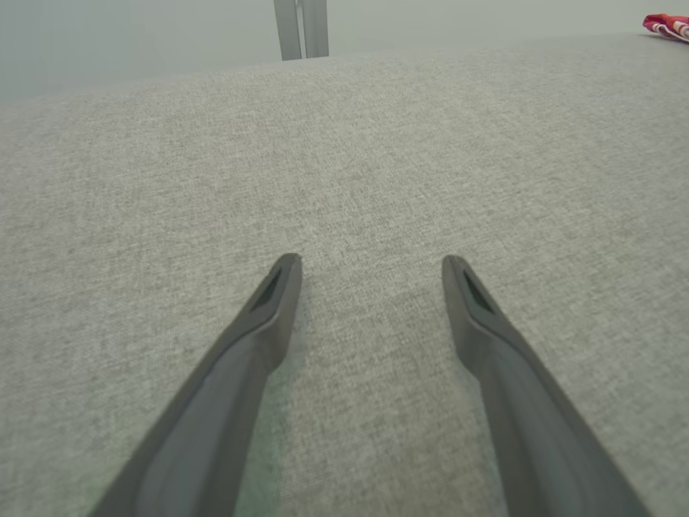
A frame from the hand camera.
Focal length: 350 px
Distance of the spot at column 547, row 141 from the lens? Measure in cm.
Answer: approx. 16.6 cm
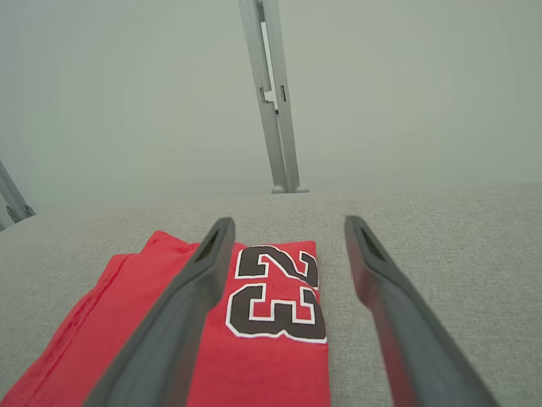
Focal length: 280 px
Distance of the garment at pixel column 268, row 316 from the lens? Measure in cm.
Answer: approx. 21.2 cm
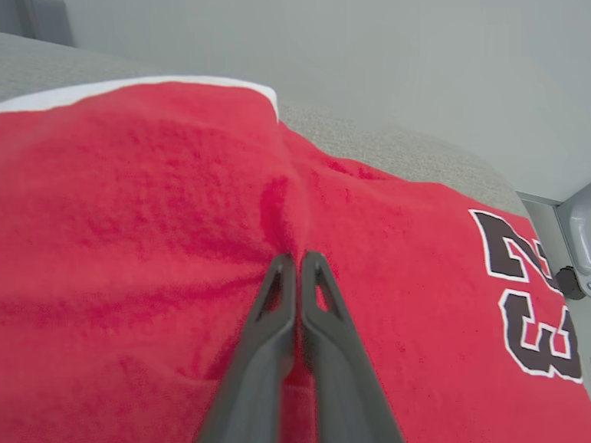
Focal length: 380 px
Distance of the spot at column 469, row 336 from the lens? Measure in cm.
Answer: approx. 17.6 cm
